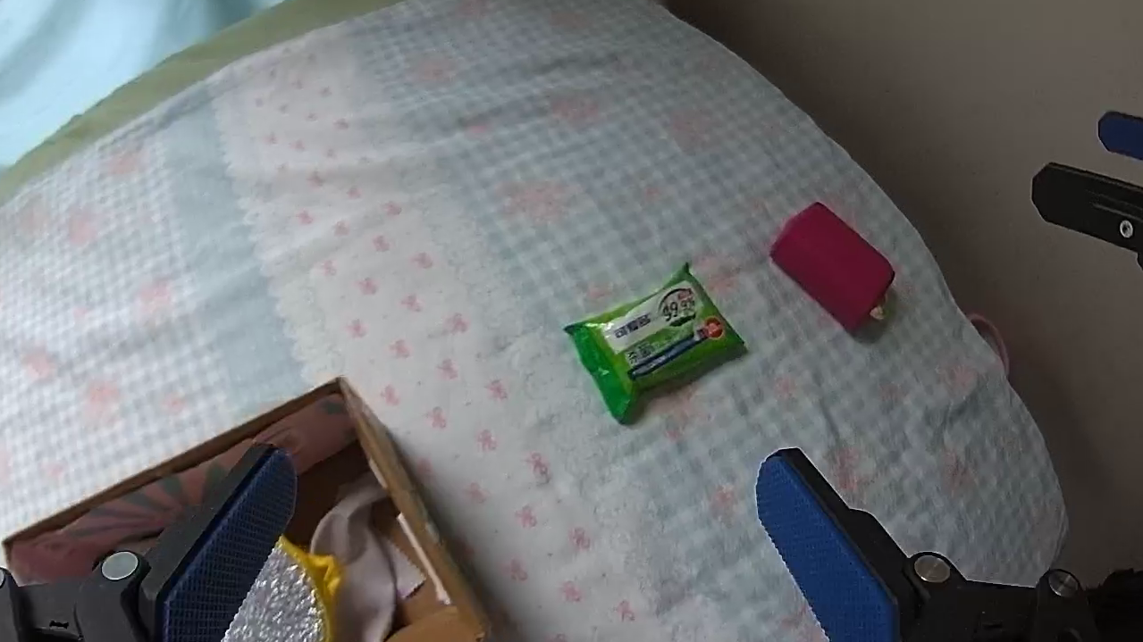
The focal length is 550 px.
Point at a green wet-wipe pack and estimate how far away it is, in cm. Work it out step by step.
Location: (654, 341)
Opposite edges: (634, 301), (678, 380)
Size in the image = √((678 - 634)² + (380 - 301)²) = 90 px
Physical size ≈ 6.7 cm
Depth = focal length × physical size / size in the image = 550 × 6.7 / 90 = 40.9 cm
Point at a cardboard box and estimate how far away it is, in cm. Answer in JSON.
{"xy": [441, 631], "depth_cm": 26.7}
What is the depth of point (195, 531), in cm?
7.6
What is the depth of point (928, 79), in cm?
48.0
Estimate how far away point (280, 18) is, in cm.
59.8
